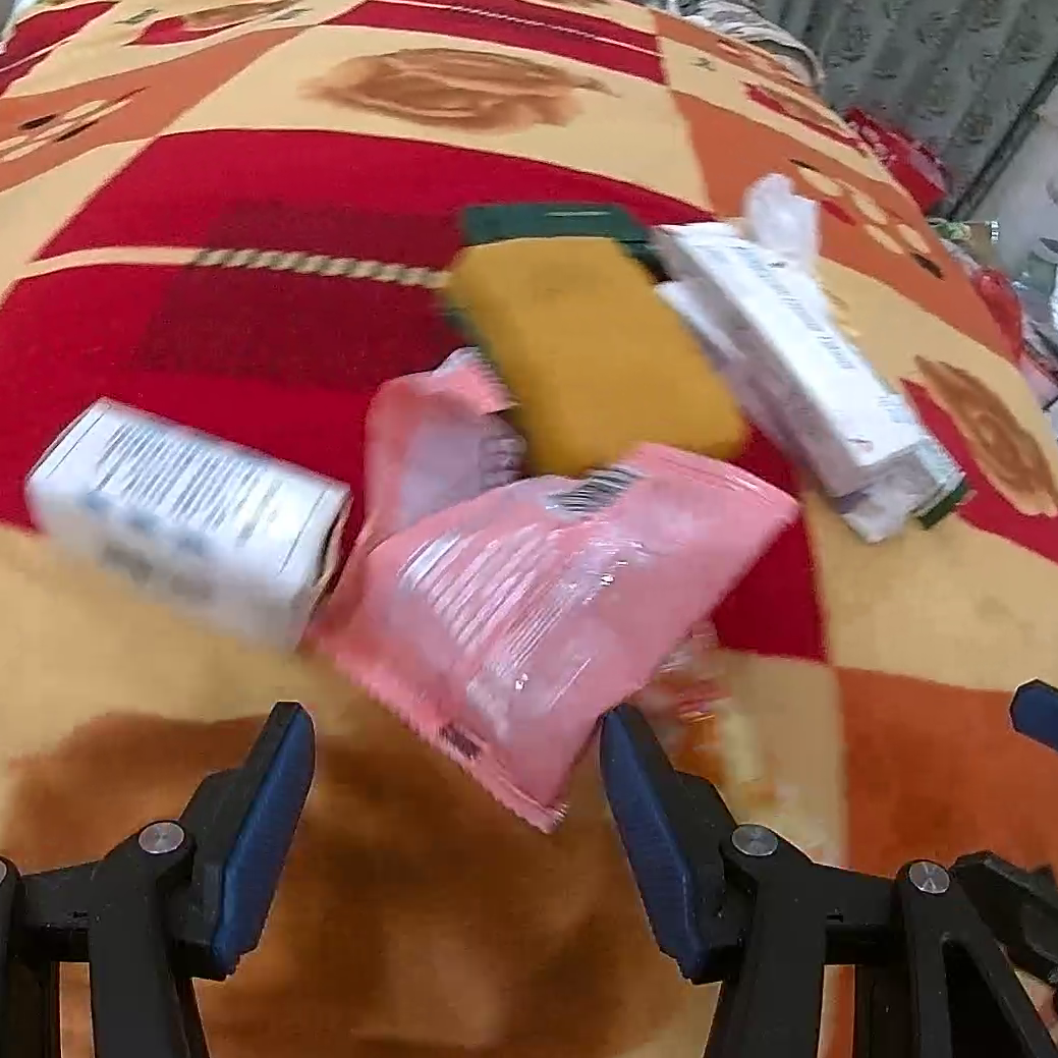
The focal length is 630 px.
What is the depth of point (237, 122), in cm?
26.7
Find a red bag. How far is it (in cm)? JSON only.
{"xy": [913, 164], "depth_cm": 130.9}
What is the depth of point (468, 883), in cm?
12.9
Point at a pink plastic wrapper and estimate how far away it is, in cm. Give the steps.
Pixel: (529, 605)
Opposite edges: (458, 505), (660, 661)
Span in pixels = sqrt((660 - 458)^2 + (661 - 505)^2) = 255 px
Physical span: about 5.3 cm
Depth = focal length * physical span / span in pixels = 630 * 5.3 / 255 = 13.1 cm
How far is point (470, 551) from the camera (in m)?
0.127
